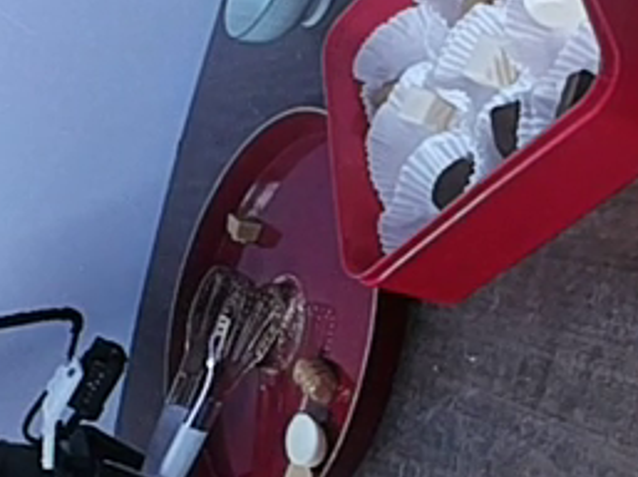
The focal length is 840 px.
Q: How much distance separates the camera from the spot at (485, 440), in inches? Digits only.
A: 15.7
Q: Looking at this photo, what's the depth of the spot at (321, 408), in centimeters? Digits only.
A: 51.8
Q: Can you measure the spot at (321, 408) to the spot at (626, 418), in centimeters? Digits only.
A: 22.9
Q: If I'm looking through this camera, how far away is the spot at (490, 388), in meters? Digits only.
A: 0.404
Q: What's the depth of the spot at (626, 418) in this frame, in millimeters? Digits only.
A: 329
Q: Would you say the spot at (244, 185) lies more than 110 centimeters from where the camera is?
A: No.
